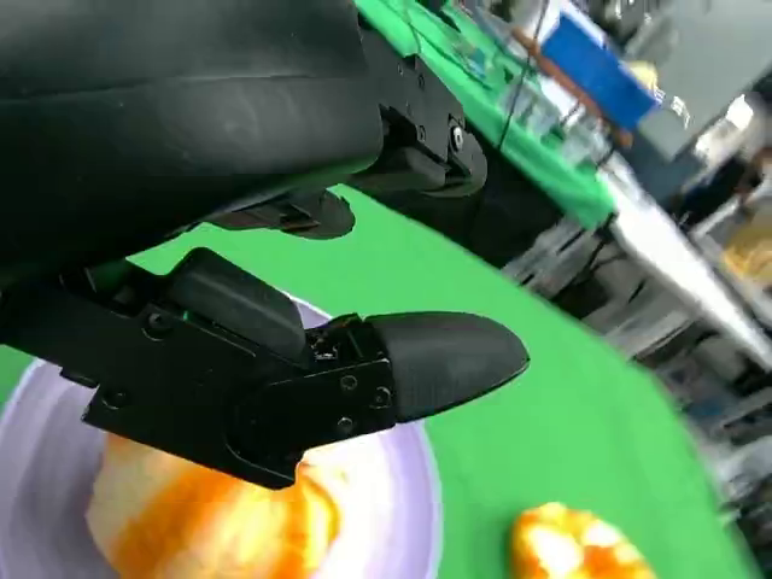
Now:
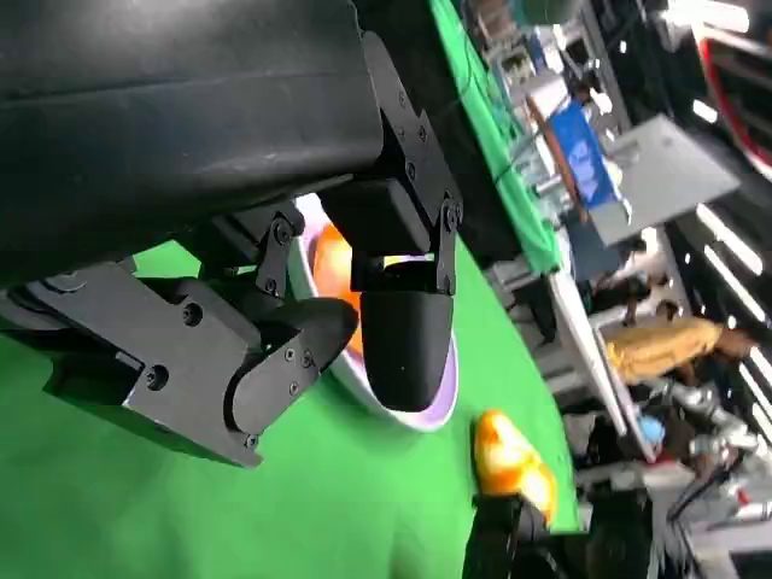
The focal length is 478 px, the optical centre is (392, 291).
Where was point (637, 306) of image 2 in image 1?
[752, 192]
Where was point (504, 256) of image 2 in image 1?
[545, 223]
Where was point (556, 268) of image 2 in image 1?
[613, 213]
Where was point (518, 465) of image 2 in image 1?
out of view
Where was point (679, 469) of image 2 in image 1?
out of view
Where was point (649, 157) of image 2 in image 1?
[690, 30]
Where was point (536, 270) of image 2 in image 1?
[590, 224]
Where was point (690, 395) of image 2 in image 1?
out of view
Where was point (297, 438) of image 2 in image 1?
out of view
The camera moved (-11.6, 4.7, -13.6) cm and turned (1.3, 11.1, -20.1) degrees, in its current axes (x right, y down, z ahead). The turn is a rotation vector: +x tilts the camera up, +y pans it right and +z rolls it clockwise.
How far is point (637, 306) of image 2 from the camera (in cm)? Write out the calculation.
Match in image 1: (752, 192)
Lens distortion: small
Corrected for the turn = (752, 192) rotated by (-1.3, -11.1, 20.1) degrees = (633, 313)
Shift in y = 313 - 306 = 7 px, too small to triangulate
Depth ≈ 525.6 cm
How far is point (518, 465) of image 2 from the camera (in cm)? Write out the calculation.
Match in image 1: out of view, so can't triangulate
Depth ≈ 39.2 cm
